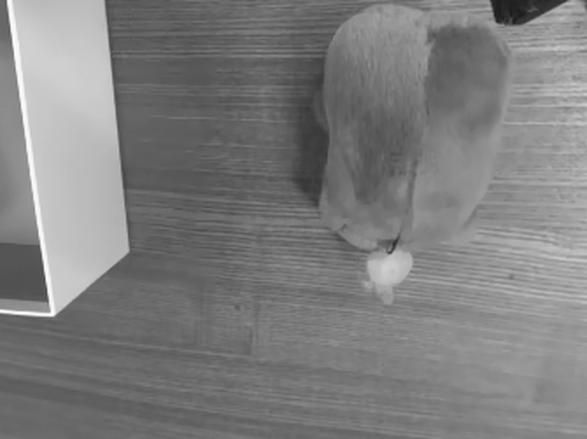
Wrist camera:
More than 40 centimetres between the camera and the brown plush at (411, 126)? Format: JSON {"value": false}
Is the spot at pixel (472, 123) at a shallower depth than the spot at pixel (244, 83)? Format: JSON {"value": true}
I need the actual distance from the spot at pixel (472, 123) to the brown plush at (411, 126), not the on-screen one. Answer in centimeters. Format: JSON {"value_cm": 2.4}
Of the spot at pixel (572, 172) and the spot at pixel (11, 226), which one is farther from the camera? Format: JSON {"value": "spot at pixel (11, 226)"}
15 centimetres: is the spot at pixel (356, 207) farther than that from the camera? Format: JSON {"value": true}
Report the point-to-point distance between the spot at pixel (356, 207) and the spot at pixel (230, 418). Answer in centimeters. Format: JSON {"value_cm": 20.0}
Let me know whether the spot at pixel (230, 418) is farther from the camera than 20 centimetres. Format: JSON {"value": true}
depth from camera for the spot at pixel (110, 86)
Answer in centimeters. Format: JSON {"value_cm": 31.7}
